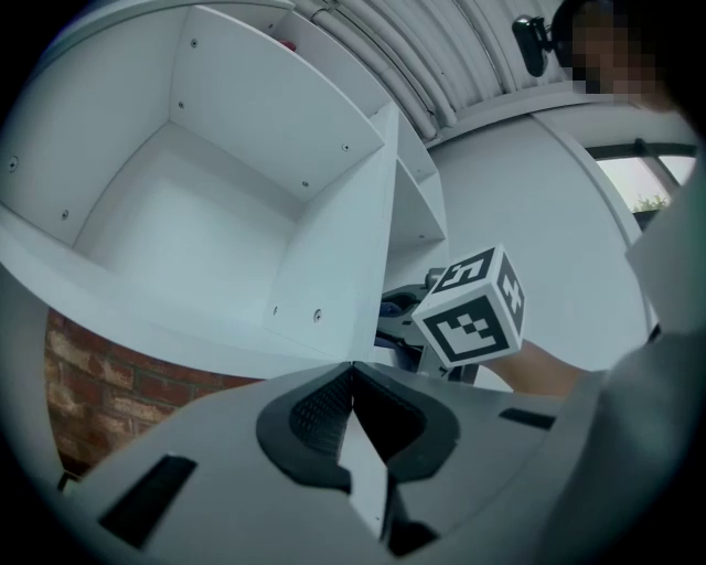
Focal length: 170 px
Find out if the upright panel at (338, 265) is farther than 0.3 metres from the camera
no
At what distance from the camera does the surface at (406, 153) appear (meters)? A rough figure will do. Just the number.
0.47
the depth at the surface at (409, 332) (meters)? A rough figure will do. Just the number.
0.16
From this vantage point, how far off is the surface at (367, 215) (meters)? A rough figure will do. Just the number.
0.18
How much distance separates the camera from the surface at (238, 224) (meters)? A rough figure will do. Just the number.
0.27
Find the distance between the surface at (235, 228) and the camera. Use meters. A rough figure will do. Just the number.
0.27
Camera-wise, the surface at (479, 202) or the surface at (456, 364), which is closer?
surface at (456, 364)
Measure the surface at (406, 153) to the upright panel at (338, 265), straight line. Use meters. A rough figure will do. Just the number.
0.54
